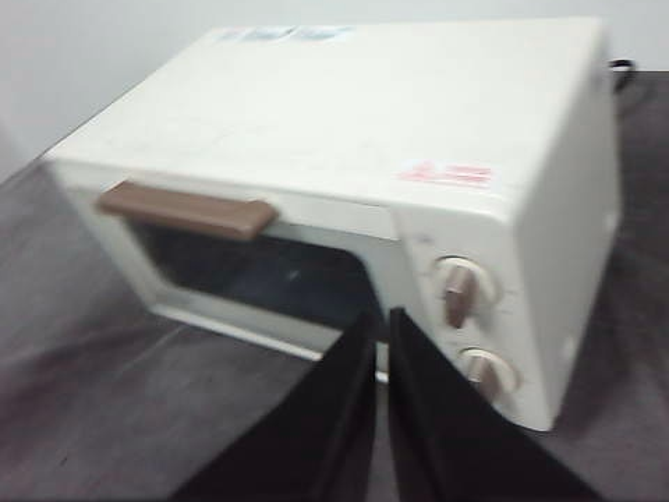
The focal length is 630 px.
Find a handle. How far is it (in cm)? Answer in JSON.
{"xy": [233, 219], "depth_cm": 36.5}
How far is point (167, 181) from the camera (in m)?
0.409
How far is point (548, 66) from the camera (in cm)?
38.5
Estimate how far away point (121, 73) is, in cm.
113.2
